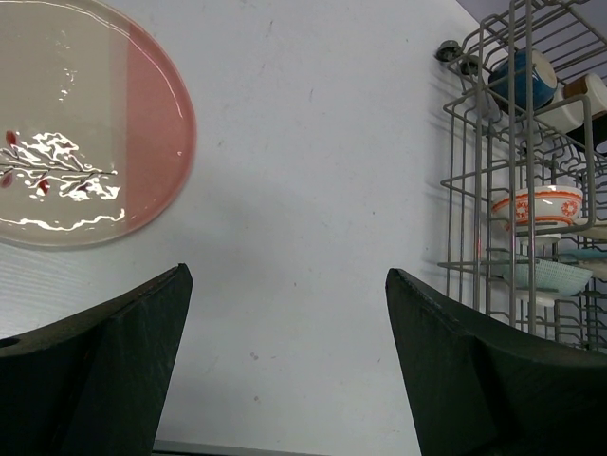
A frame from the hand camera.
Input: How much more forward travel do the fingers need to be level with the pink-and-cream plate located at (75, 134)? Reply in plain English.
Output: 6.5 inches along the approach axis.
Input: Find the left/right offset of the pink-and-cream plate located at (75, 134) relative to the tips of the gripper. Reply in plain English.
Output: Approximately 7.1 inches to the left.
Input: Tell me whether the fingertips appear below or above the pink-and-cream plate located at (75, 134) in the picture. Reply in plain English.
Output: The fingertips appear below the pink-and-cream plate located at (75, 134) in the picture.
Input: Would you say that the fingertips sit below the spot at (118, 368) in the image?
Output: No.
